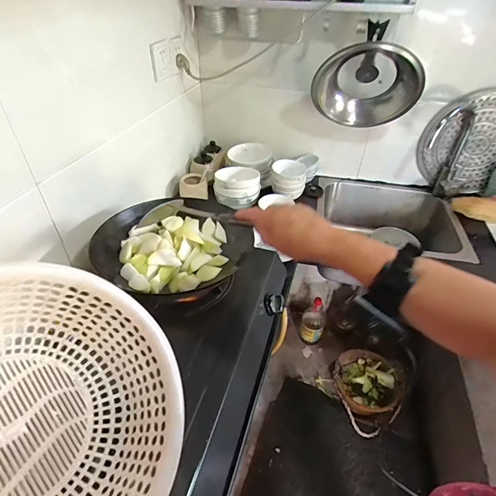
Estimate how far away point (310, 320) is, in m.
1.61
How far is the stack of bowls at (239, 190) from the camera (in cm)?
109.5
